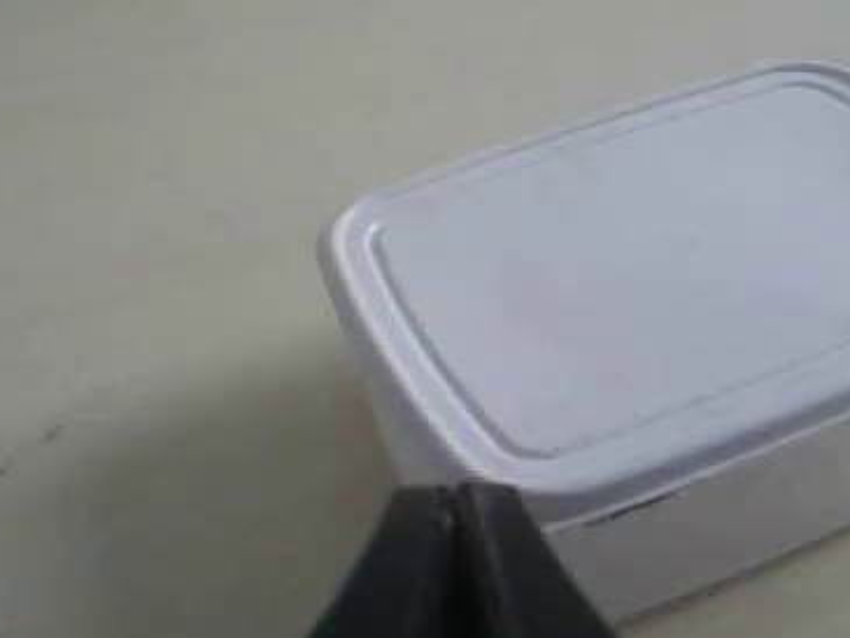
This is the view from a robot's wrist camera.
the white container @ (727, 317) left/right of gripper	Right.
forward distance from the fingertips along the tool axis to the white container @ (727, 317)	165 millimeters.
